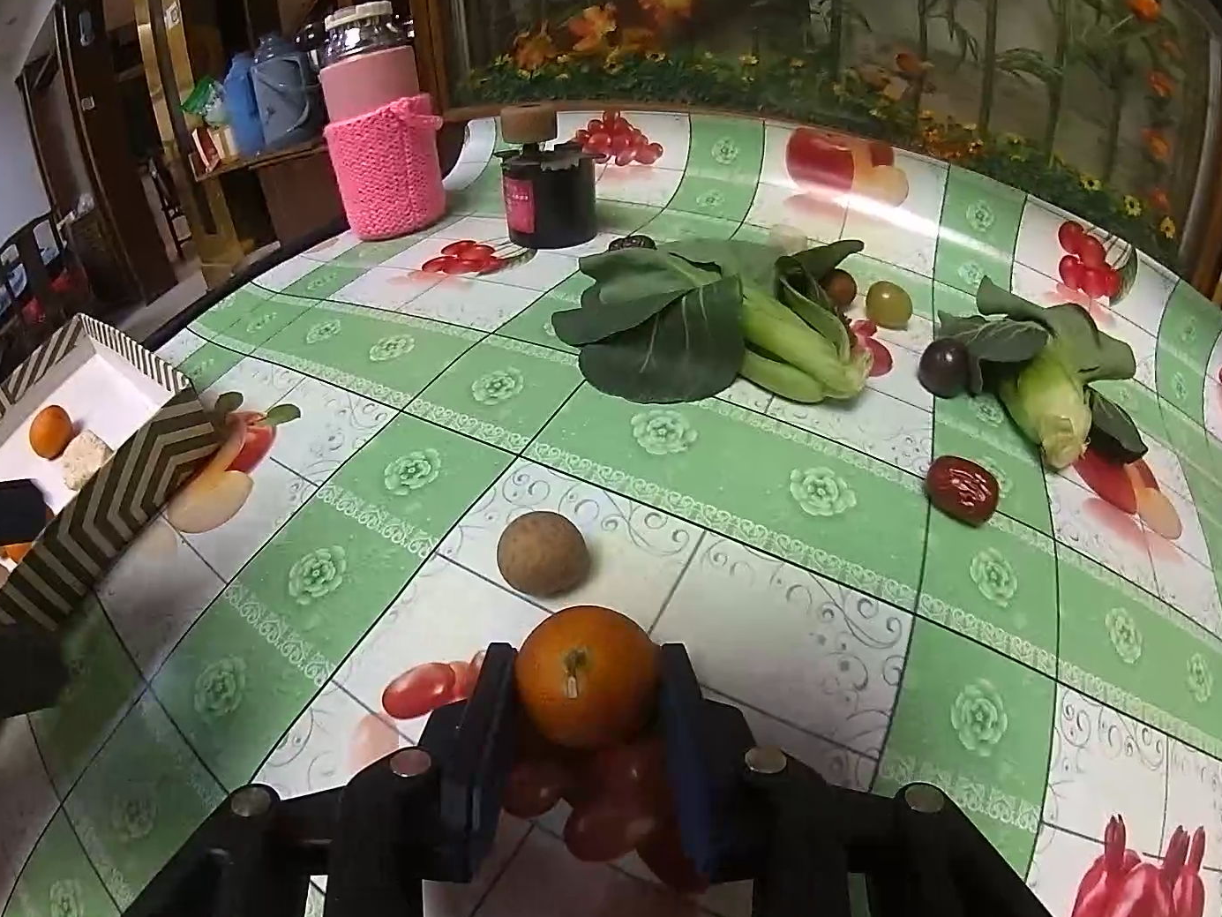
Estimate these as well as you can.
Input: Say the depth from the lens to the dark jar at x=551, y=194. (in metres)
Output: Depth: 0.275 m.
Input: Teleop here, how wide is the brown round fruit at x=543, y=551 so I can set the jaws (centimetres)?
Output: My estimate is 2.5 cm.
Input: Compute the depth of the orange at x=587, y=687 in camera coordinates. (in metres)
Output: Roughly 0.098 m.
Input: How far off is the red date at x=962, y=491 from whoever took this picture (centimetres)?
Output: Maybe 14.5 cm.
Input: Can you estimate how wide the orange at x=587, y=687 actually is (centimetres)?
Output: 2.7 cm, roughly.
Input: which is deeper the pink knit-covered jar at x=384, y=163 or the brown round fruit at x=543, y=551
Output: I'd go with the pink knit-covered jar.
